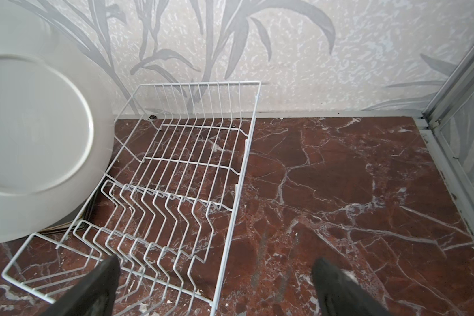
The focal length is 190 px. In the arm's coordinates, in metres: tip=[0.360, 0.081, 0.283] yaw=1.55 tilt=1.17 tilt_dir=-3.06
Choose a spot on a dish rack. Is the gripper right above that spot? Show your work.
Dish rack: pixel (167, 193)
Going straight down, the gripper lands at: (250, 307)
Error right in the picture: about -0.164 m
Error up in the picture: about 0.199 m
Picture right, in the arm's axes = (cos(yaw), sin(yaw)) = (cos(1.55), sin(1.55)) = (0.021, 1.000)
Picture up, in the arm's axes = (-sin(yaw), cos(yaw)) = (-1.000, 0.021)
Move = error right * picture right + error up * picture up = -0.164 * (0.021, 1.000) + 0.199 * (-1.000, 0.021) = (-0.202, -0.160) m
Goal = tip + move = (0.360, 0.081) + (-0.202, -0.160) = (0.158, -0.079) m
Distance to move = sqrt((-0.202)^2 + (-0.160)^2) = 0.258 m
Lined up (within 0.02 m)? 0.258 >= 0.02, so no
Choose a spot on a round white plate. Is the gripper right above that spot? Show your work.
Round white plate: pixel (28, 128)
Going straight down, the gripper lands at: (250, 307)
Error right in the picture: about -0.162 m
Error up in the picture: about 0.107 m
Picture right, in the arm's axes = (cos(yaw), sin(yaw)) = (cos(1.55), sin(1.55)) = (0.021, 1.000)
Picture up, in the arm's axes = (-sin(yaw), cos(yaw)) = (-1.000, 0.021)
Move = error right * picture right + error up * picture up = -0.162 * (0.021, 1.000) + 0.107 * (-1.000, 0.021) = (-0.110, -0.160) m
Goal = tip + move = (0.360, 0.081) + (-0.110, -0.160) = (0.250, -0.079) m
Distance to move = sqrt((-0.110)^2 + (-0.160)^2) = 0.194 m
Lined up (within 0.02 m)? 0.194 >= 0.02, so no
